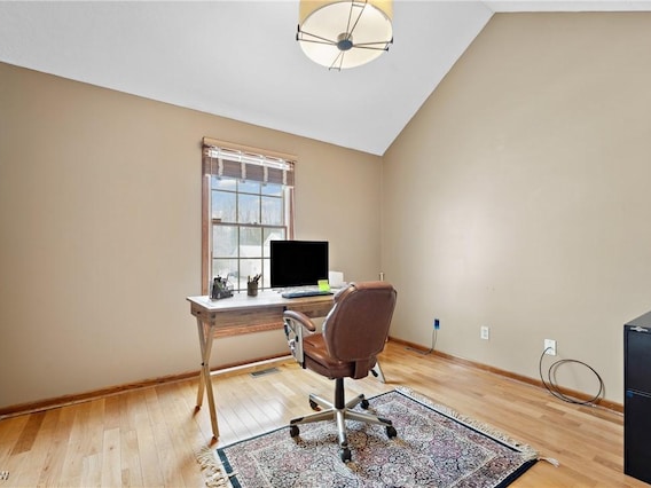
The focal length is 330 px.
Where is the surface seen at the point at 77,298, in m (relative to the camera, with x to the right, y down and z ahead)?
(-1.87, 0.41, 2.38)

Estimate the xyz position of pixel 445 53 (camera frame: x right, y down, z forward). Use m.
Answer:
(1.16, -1.86, 3.24)

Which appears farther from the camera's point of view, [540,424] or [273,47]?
[273,47]

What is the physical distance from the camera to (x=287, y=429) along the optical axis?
2.07m

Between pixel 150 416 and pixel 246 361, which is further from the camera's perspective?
pixel 246 361

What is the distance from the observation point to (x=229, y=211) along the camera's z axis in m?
3.15

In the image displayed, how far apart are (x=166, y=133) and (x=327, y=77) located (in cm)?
154

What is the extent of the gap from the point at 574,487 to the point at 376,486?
37.5 inches

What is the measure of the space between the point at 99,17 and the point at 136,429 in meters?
2.70

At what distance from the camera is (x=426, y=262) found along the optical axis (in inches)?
147

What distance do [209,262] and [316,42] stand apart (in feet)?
6.54

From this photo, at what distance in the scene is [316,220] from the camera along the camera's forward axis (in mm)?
3698

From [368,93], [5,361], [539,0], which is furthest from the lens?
[368,93]

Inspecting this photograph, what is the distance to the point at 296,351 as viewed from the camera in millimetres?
2056

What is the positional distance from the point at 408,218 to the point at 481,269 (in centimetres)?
106

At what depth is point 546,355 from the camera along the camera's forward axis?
277cm

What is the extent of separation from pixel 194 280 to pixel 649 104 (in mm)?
3634

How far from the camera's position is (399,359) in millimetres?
3479

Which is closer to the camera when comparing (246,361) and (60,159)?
(60,159)

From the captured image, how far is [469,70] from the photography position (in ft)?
10.8

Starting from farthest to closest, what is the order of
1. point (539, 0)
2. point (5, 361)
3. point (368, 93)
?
point (368, 93) > point (539, 0) > point (5, 361)

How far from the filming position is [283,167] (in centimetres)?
341

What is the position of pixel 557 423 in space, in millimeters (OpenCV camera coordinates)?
(1523, 1183, 2231)
